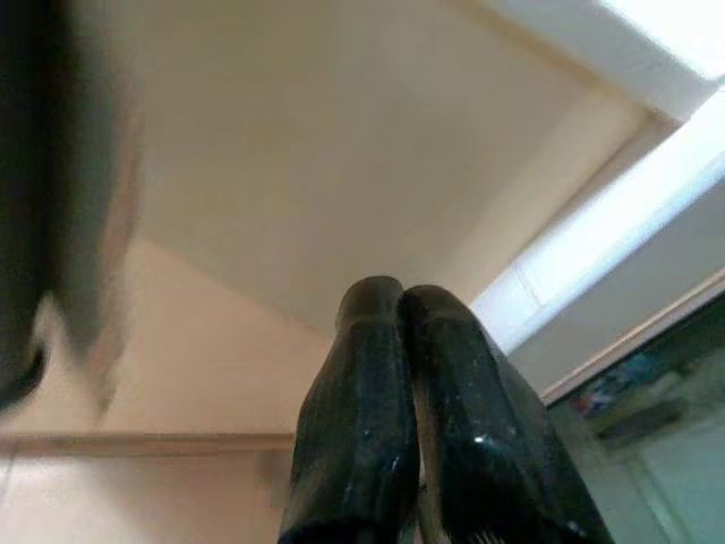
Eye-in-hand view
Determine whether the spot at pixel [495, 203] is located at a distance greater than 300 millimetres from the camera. Yes
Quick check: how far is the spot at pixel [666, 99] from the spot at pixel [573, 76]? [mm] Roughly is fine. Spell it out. Eighty-one millimetres
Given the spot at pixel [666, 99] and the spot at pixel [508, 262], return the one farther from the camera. The spot at pixel [508, 262]
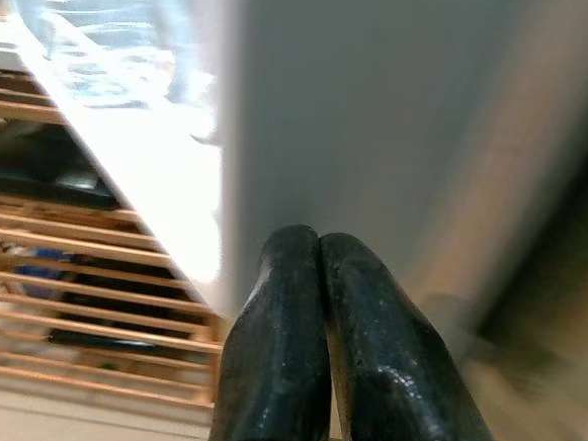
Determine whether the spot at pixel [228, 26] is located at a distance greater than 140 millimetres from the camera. No
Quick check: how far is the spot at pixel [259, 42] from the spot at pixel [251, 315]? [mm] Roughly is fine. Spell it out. Forty-eight millimetres
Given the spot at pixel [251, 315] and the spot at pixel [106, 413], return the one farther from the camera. The spot at pixel [106, 413]
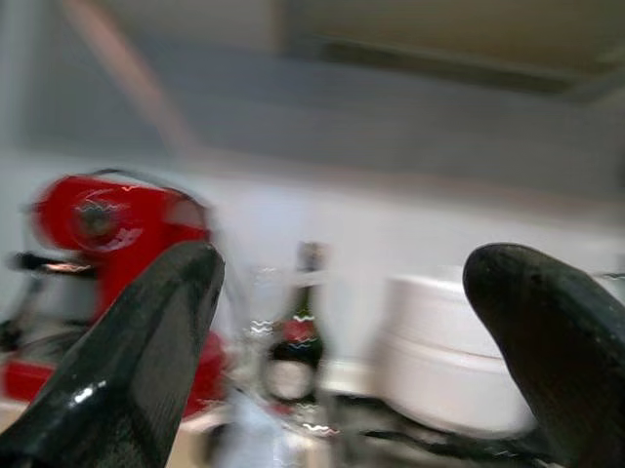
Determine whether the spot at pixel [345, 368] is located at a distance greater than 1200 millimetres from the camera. No
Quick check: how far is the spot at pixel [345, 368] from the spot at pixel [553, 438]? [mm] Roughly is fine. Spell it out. Six hundred thirty-five millimetres
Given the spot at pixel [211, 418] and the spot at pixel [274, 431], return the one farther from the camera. The spot at pixel [211, 418]
